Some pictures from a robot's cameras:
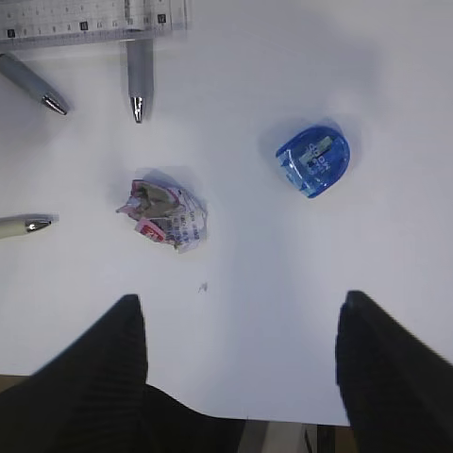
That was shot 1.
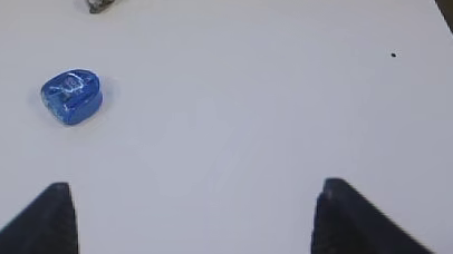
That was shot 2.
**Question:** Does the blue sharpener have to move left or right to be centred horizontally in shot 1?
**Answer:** left

